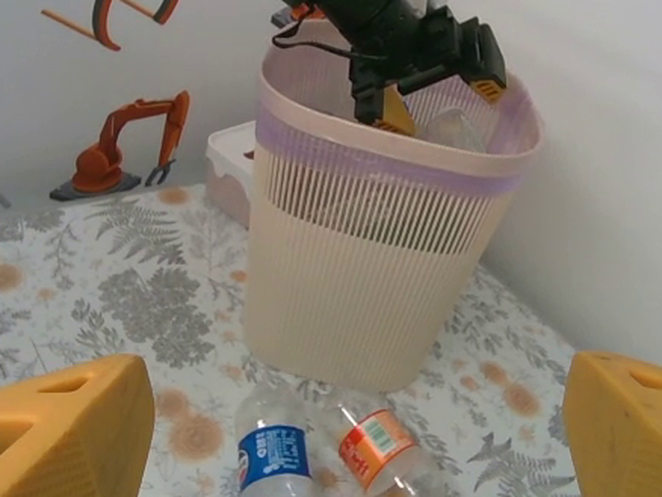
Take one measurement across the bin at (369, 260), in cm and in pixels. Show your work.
Actual size ~ 20.7 cm
Edges: (255, 181), (484, 247)
Size in the image = sqrt((484 - 255)**2 + (247 - 181)**2) = 238 px
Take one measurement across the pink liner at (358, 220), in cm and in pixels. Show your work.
Actual size ~ 21.1 cm
Edges: (251, 206), (490, 238)
Size in the image = sqrt((490 - 251)**2 + (238 - 206)**2) = 241 px
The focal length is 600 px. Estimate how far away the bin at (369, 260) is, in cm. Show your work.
Depth = focal length * actual size / size in the image = 600 * 20.7 / 238 = 52.2 cm
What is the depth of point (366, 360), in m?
0.587
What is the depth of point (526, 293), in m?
0.838
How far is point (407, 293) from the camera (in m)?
0.535
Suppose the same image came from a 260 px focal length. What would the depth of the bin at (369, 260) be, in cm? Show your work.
Depth = focal length * actual size / size in the image = 260 * 20.7 / 238 = 22.6 cm
